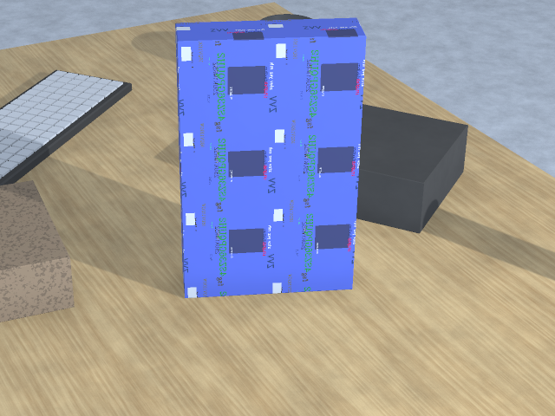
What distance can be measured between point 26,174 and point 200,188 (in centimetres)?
39.5

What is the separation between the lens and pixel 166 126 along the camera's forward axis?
165.1cm

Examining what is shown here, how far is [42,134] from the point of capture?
1585 millimetres

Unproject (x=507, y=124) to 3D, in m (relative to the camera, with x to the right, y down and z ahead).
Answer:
(0.686, -0.249, 3.503)

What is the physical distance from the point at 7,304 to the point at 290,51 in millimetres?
396

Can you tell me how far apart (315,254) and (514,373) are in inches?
9.74

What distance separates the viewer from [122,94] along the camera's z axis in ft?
5.68

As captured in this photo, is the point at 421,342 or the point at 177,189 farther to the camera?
the point at 177,189

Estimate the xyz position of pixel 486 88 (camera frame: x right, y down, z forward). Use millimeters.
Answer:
(662, -378, 3731)

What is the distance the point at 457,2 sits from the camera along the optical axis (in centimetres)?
443.9

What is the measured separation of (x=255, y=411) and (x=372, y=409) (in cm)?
11.1

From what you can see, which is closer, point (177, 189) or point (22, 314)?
point (22, 314)

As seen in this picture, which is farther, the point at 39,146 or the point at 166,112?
the point at 166,112

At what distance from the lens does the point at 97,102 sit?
1682 millimetres

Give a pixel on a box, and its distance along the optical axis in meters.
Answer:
(269, 154), 1.202 meters

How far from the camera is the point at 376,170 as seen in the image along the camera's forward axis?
4.582ft

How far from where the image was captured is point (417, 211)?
139.1 centimetres

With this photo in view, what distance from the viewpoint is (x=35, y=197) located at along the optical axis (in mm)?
1339
